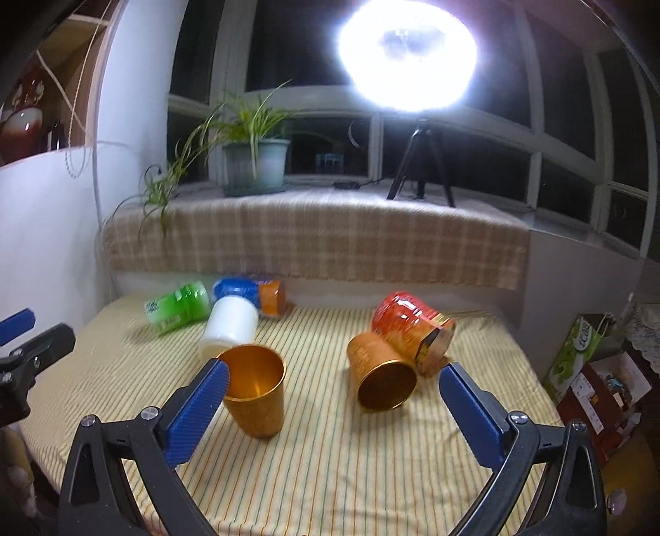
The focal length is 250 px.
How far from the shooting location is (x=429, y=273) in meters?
0.421

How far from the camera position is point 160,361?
12.16 inches

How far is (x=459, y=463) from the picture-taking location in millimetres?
188

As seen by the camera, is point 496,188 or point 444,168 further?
point 496,188

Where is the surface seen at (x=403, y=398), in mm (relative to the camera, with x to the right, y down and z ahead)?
(83, 131, 268)

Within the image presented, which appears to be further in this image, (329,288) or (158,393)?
(329,288)

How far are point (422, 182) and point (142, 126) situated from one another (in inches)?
30.73

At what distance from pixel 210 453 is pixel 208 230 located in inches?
14.15

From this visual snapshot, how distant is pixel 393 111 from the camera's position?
0.894m

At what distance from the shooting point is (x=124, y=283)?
0.476m

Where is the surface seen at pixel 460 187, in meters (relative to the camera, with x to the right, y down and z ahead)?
(0.621, -0.479, 1.046)

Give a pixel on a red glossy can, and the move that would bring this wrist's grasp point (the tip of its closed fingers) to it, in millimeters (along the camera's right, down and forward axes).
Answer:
(413, 326), offset (99, 13, 172)

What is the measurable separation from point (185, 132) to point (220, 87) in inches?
12.51

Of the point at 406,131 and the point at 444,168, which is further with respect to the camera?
the point at 406,131

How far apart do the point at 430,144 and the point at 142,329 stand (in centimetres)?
63.7

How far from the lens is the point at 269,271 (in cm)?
43.9

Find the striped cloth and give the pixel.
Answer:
[330,474]

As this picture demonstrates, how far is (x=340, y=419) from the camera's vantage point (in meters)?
0.254

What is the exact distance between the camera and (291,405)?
0.271 metres
